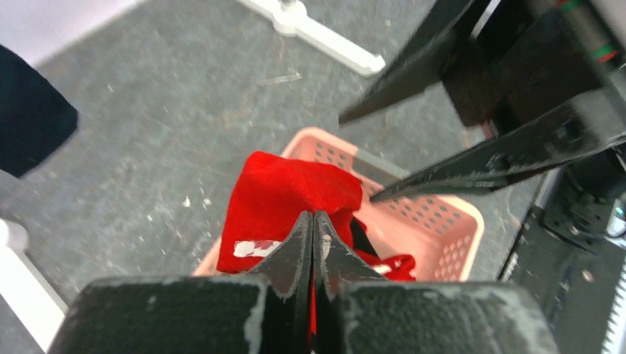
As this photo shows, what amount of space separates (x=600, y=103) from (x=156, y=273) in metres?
0.40

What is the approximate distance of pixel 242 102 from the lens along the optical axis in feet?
1.54

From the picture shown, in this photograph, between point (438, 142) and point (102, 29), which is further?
point (102, 29)

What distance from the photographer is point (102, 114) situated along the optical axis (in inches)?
17.68

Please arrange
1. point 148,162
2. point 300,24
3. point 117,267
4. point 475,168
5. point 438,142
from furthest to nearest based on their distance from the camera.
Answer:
point 300,24 > point 438,142 > point 148,162 > point 117,267 > point 475,168

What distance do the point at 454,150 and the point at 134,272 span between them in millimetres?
430

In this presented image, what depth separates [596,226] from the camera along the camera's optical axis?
0.39m

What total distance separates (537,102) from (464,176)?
1.87 inches

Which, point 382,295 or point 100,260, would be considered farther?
point 100,260

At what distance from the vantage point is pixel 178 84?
0.48 meters

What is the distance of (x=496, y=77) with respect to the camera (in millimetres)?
170

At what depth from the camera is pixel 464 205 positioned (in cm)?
31.4

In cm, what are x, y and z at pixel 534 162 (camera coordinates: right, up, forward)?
(9.5, 0.7, 13.9)

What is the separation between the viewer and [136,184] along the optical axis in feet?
1.32

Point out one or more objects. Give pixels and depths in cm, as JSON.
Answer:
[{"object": "small red fabric sock", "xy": [284, 188], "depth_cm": 17.1}]

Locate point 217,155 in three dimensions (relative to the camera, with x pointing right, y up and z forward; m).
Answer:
(-0.135, 0.029, 0.426)

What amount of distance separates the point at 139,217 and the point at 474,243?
0.37m

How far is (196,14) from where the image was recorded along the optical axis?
0.55 meters
